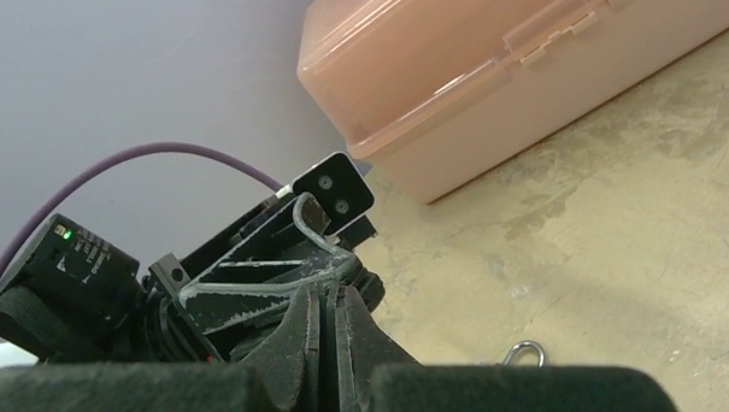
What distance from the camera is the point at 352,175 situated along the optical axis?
1.059 feet

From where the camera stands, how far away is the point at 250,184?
67.9 centimetres

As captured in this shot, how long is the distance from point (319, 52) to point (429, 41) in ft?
0.322

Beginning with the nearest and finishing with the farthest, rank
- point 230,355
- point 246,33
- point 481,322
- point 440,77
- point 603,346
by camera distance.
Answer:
point 230,355 → point 603,346 → point 481,322 → point 440,77 → point 246,33

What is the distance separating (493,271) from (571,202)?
89mm

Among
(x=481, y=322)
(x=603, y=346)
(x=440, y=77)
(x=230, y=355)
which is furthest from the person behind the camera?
(x=440, y=77)

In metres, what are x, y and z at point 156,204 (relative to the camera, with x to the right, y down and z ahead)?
(-0.257, -0.002, 0.631)

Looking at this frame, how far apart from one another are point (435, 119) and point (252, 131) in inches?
10.75

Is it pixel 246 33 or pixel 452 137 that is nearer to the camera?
pixel 452 137

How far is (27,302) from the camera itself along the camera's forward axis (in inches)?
9.88

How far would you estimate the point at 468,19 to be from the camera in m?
0.441

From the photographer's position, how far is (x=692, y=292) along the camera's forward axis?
350mm

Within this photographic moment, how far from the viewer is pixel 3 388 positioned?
3.2 cm

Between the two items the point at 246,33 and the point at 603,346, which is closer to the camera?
the point at 603,346

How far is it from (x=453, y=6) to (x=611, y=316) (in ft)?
0.883

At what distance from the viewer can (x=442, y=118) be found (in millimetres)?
489

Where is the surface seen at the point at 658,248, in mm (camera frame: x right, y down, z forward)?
(209, 30, 382)

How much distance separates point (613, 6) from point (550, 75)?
7.2 centimetres

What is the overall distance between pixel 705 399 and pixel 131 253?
58.4 cm

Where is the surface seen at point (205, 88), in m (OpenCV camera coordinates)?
(-0.194, -0.143, 0.623)

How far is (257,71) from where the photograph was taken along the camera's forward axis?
64.7 cm

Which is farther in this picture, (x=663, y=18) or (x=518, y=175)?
(x=518, y=175)

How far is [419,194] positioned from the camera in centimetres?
56.4
